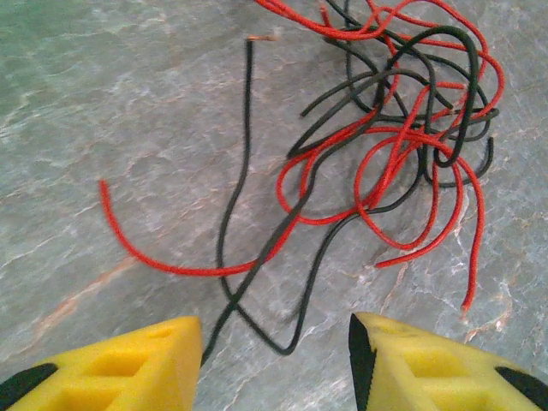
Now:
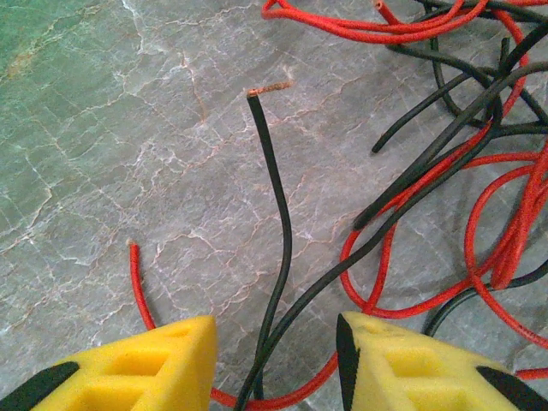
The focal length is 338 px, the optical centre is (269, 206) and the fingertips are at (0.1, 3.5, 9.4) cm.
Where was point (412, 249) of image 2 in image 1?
[321, 186]
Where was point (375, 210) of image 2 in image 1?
[300, 154]
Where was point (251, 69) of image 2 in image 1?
[215, 37]
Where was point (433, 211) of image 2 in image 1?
[336, 163]
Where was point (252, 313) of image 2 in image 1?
[205, 218]
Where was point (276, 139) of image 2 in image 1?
[231, 93]
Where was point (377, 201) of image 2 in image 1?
[300, 149]
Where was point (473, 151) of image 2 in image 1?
[365, 127]
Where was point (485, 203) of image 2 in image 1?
[367, 161]
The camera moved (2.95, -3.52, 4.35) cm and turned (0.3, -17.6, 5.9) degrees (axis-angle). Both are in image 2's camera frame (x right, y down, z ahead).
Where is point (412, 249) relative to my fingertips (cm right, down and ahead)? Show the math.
Same point in image 1: (321, 186)
Lens distortion: small
Corrected for the turn = (321, 186) rotated by (-0.3, 17.6, -5.9) degrees = (434, 174)
Disparity in y = 174 − 249 = -75 px
Pixels from centre = 174 − 206 = -32 px
Depth = (focal length × move down − pixels from centre × move ahead) / disparity = (338 × (-3.52) − (-32) × 4.35) / (-75) = (-1189.76 − (-139.2)) / (-75) = -1050.56 / (-75) = 14.0 cm
Right of the camera = (x − centre x) × depth / focal length = (412 − 269) × 14.0 / 338 = 5.9 cm
Down from the camera = (y − centre y) × depth / focal length = (249 − 206) × 14.0 / 338 = 1.8 cm
From the fingertips = (right, down, depth) − fingertips = (5.9, 1.8, 14.0) − (0.1, 3.5, 9.4) = (5.8, -1.7, 4.6) cm
Would the fingertips close on that exact spot? no
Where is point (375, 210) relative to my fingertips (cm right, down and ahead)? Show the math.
Same point in image 1: (300, 154)
Lens distortion: small
Corrected for the turn = (300, 154) rotated by (-0.3, 17.6, -5.9) degrees = (405, 143)
Disparity in y = 143 − 210 = -67 px
Pixels from centre = 143 − 206 = -63 px
Depth = (focal length × move down − pixels from centre × move ahead) / disparity = (338 × (-3.52) − (-63) × 4.35) / (-67) = (-1189.76 − (-274.05)) / (-67) = -915.71 / (-67) = 13.7 cm
Right of the camera = (x − centre x) × depth / focal length = (375 − 269) × 13.7 / 338 = 4.3 cm
Down from the camera = (y − centre y) × depth / focal length = (210 − 206) × 13.7 / 338 = 0.2 cm
From the fingertips = (right, down, depth) − fingertips = (4.3, 0.2, 13.7) − (0.1, 3.5, 9.4) = (4.2, -3.3, 4.3) cm
Would the fingertips close on that exact spot? no
